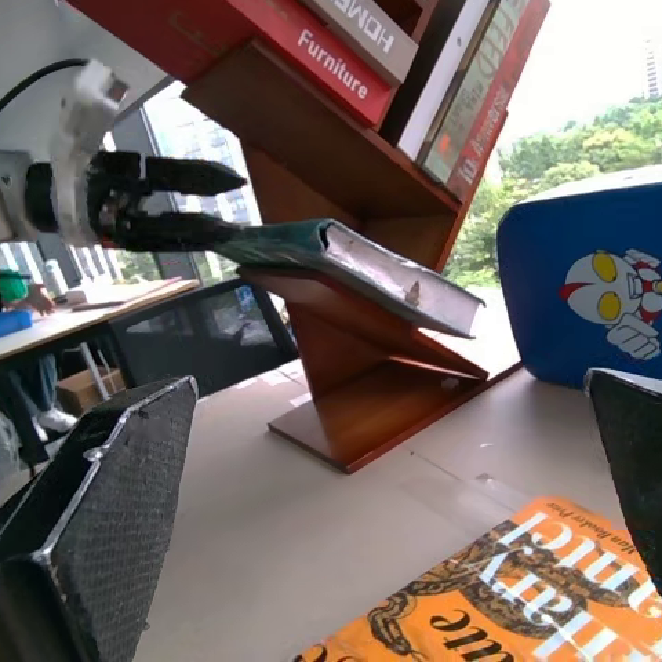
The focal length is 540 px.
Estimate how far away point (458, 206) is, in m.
0.444
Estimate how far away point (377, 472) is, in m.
0.415
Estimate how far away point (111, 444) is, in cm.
6.9
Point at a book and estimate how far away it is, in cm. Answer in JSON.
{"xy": [393, 282], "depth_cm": 34.0}
